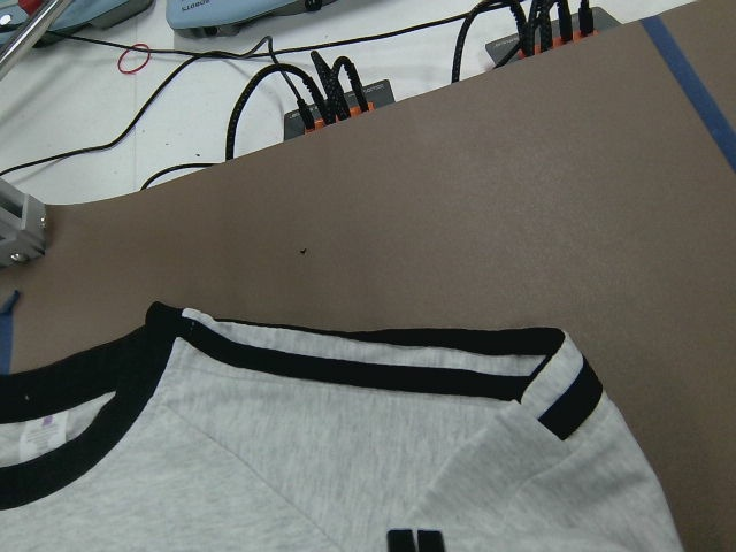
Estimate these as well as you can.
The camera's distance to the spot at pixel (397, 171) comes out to 11.5 in.
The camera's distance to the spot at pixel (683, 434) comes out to 8.2 in.
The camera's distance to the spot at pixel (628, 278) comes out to 9.4 in.
